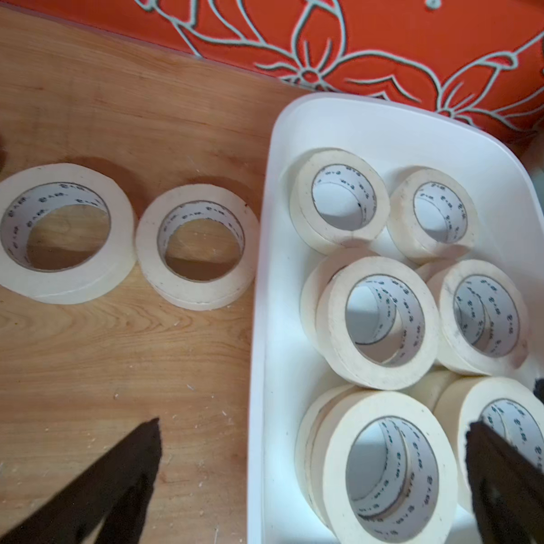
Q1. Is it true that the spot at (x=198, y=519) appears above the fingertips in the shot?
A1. no

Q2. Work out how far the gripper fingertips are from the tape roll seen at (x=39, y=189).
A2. 31.9 cm

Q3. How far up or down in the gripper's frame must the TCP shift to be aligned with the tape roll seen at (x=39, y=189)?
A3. 2.0 cm up

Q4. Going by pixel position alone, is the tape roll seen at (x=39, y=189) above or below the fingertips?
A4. above

